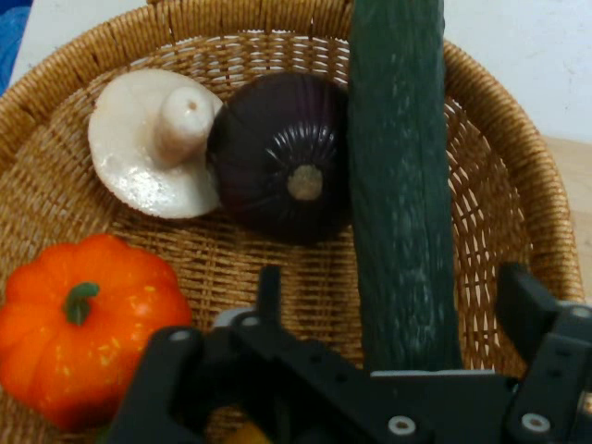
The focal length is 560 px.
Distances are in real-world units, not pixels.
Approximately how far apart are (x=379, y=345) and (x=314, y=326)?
8.6 cm

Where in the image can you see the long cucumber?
[400, 185]

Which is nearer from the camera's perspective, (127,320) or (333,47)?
(127,320)

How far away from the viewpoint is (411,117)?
0.215 meters

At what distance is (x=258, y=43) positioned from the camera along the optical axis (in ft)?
0.983

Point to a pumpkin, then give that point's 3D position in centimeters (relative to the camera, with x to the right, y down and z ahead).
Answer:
(79, 329), at (-8.8, 4.4, 22.9)

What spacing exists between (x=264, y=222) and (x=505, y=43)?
0.236m

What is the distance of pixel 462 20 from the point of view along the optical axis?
391 millimetres

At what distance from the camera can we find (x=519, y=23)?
38.8 cm

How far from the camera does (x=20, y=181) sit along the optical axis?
0.904 ft

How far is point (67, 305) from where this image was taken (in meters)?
0.224

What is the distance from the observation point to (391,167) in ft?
0.692

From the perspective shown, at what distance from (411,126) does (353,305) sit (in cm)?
10.9

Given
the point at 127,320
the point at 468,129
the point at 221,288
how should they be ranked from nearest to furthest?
the point at 127,320, the point at 468,129, the point at 221,288

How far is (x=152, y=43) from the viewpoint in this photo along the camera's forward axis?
0.942ft

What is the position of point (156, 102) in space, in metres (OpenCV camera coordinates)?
(-0.069, -0.059, 0.279)

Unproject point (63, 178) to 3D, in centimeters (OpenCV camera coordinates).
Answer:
(-12.3, -2.3, 29.6)

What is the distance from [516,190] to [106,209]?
0.687ft

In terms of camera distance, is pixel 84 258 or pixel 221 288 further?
pixel 221 288
